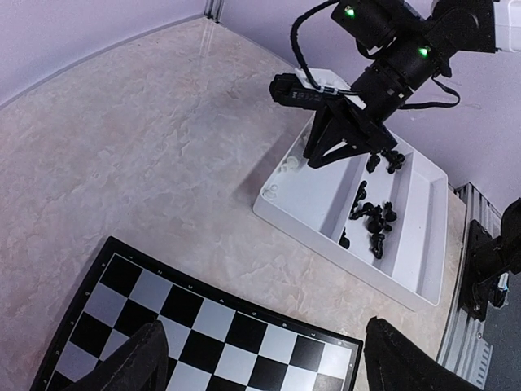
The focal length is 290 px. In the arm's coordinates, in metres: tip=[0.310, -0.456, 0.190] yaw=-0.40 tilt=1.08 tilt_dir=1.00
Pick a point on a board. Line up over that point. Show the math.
Board: at (230, 344)
Spot straight below the gripper: (210, 355)
Error right in the picture: about 0.018 m
Error up in the picture: about 0.011 m
Picture right, in the arm's axes = (cos(yaw), sin(yaw)) = (cos(-0.40), sin(-0.40)) = (0.921, -0.389)
Picture up, in the arm's axes = (-sin(yaw), cos(yaw)) = (0.389, 0.921)
Move = error right * picture right + error up * picture up = 0.018 * (0.921, -0.389) + 0.011 * (0.389, 0.921) = (0.021, 0.003) m
Target = tip + move = (0.310, -0.456) + (0.021, 0.003) = (0.331, -0.453) m
Length of the move = sqrt(0.021^2 + 0.003^2) = 0.021 m
Lined up already (within 0.02 m)? 0.021 >= 0.02, so no
